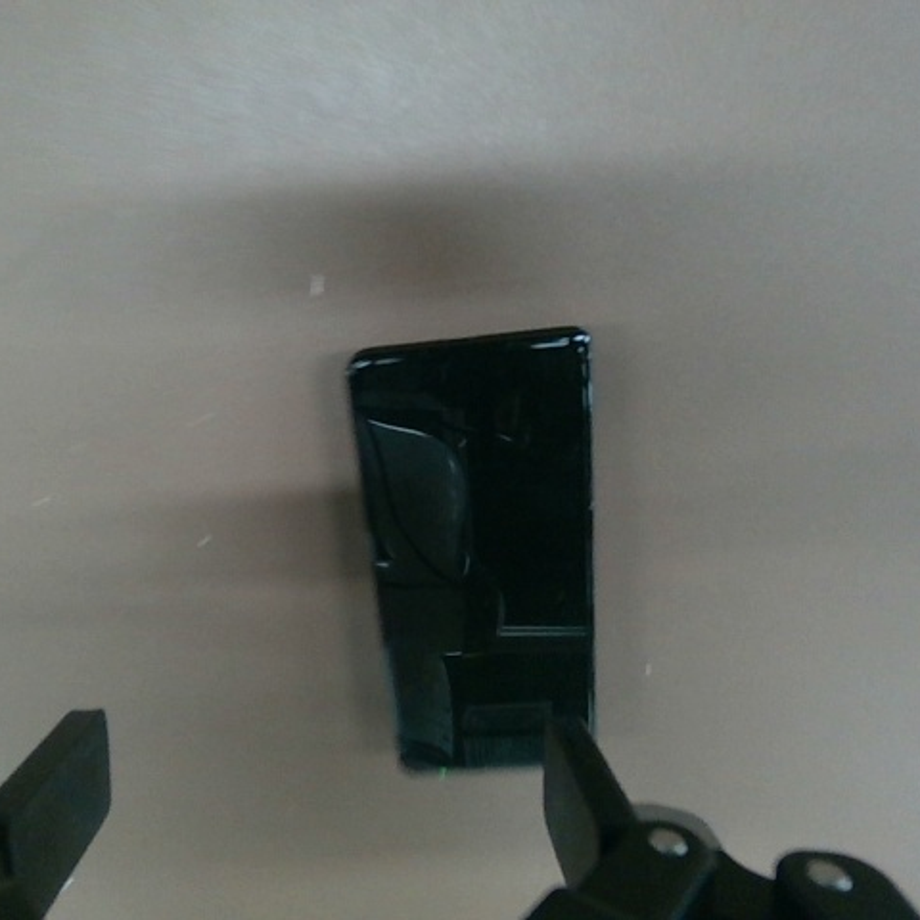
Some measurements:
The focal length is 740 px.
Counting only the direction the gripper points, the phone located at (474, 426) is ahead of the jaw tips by sixty-seven millimetres.
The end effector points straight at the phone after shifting thirty-nine millimetres right and sixty-three millimetres up.
